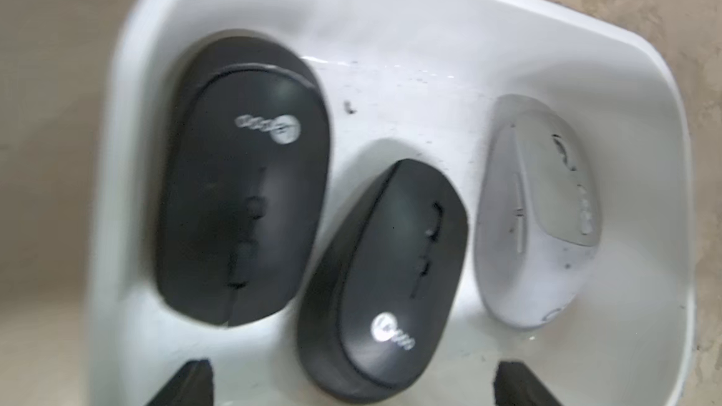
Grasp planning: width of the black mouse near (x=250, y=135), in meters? Something like 0.051 m.
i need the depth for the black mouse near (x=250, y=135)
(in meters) The black mouse near (x=250, y=135) sits about 0.134 m away.
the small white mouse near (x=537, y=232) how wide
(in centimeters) I'd estimate 6.0 cm.
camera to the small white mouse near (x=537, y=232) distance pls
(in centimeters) It's roughly 19.2 cm from the lens.
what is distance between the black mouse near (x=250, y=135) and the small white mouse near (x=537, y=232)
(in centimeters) It comes to 13.6 cm.
